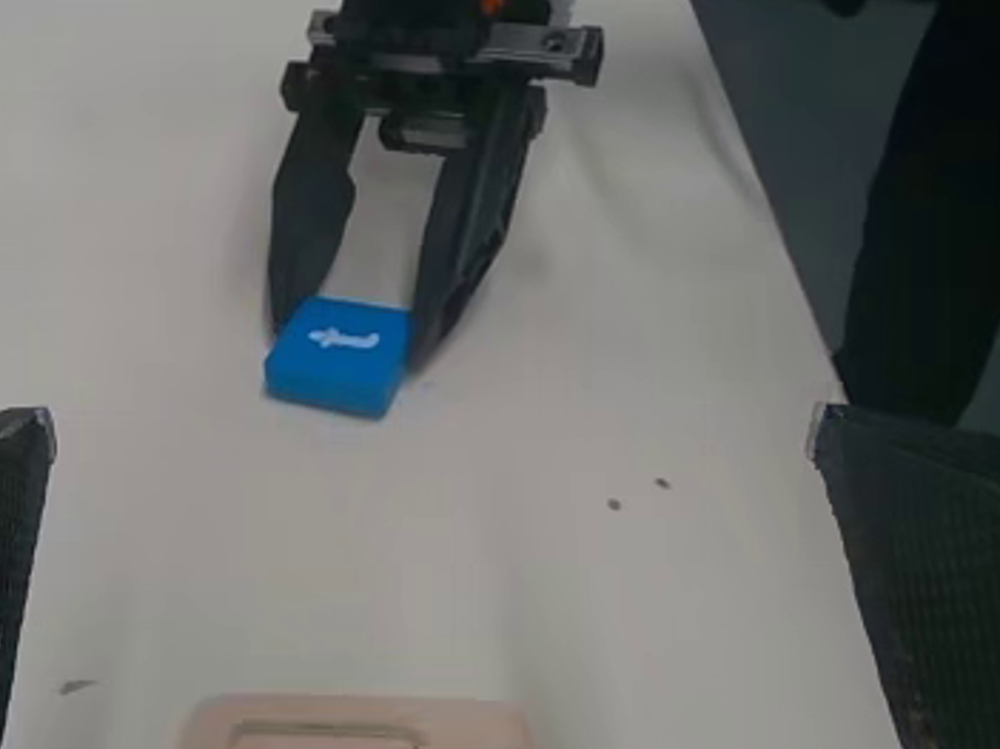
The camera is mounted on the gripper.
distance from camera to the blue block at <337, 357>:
28.8 centimetres
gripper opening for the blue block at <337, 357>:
3.4 centimetres
